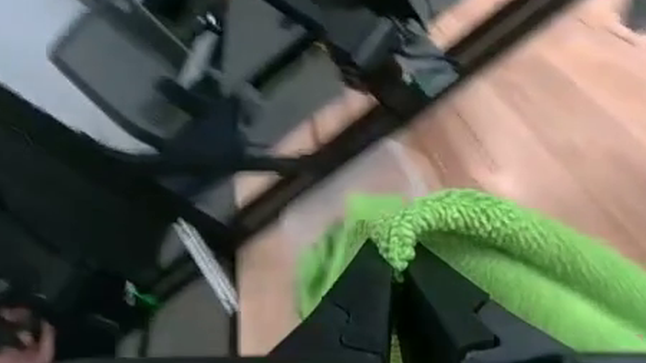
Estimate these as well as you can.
dist point [216, 289] to the green towel at [405, 240]? [mm] No need to be exact. Just the number.
Answer: 667
Quick one: the green towel at [405, 240] nearer the lens than point [576, 170]?
Answer: yep
Camera distance of point [332, 314]? [mm] No need to be exact. Just the number.
Answer: 68
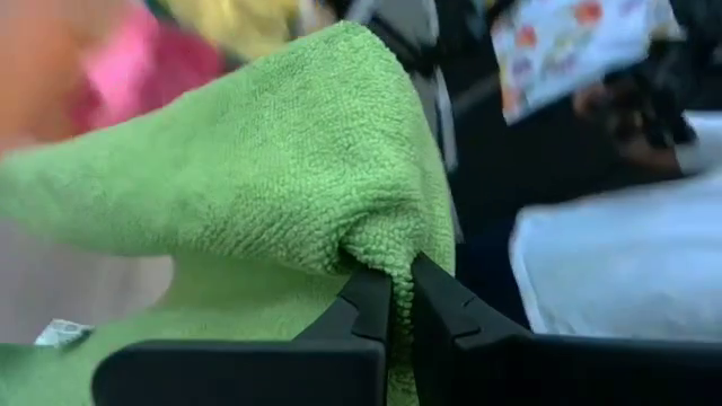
dist the green towel at [378, 250] to point [404, 20]? [mm] No need to be exact. Just the number.
Answer: 776
Quick one: point [211, 282] nearer the lens than point [379, 284]?
Answer: nope
Camera distance of the green towel at [378, 250]? [mm] No need to be exact. Just the number.
Answer: 92
